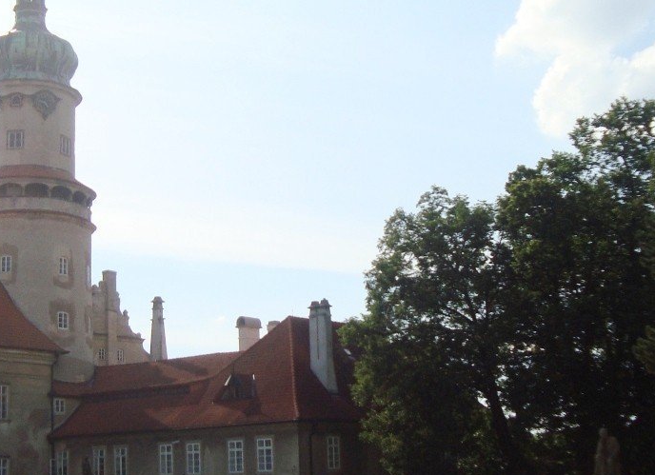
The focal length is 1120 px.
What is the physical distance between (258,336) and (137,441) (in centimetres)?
1575

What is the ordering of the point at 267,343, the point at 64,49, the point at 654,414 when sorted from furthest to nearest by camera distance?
the point at 64,49 → the point at 267,343 → the point at 654,414

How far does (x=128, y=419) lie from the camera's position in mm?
48593

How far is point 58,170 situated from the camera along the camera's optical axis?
182 feet

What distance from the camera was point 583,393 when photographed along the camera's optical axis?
4065 centimetres

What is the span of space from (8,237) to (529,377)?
2708cm

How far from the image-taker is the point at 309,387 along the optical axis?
148 feet

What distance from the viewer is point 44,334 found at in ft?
173

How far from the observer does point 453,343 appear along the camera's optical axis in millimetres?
41645

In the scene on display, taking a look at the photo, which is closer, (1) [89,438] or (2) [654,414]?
(2) [654,414]

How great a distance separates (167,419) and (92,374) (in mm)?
8738

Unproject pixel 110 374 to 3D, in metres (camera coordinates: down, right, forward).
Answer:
(6.62, -10.46, 53.67)

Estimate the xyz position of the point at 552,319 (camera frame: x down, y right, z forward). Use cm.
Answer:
(287, 787, 3934)

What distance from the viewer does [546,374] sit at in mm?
40363

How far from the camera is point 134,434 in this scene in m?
47.8

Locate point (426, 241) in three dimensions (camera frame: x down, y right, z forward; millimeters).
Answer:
(148, 3807, 42981)

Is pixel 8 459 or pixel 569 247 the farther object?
pixel 8 459

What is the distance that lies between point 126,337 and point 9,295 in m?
25.0

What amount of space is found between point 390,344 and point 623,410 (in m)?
8.73

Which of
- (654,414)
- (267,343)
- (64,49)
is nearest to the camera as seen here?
(654,414)

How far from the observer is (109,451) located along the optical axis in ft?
160

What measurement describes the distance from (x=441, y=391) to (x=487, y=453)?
5.08 metres

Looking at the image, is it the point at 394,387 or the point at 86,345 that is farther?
the point at 86,345
